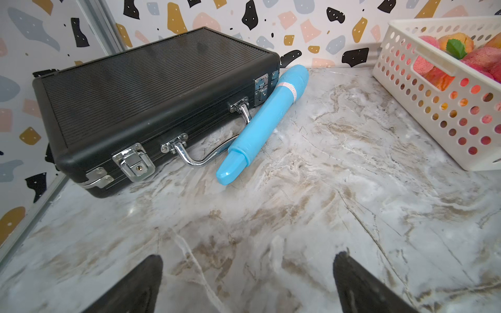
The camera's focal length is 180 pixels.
Can you estimate how wide the blue cylinder at x=244, y=149 actually is? -> 0.030 metres
I'm trying to tell which is farther from the camera, the black case at x=160, y=90 or the white basket at x=421, y=98. -> The white basket
Q: distance between the blue cylinder at x=244, y=149 and the black case at x=160, y=90? -> 0.121 metres
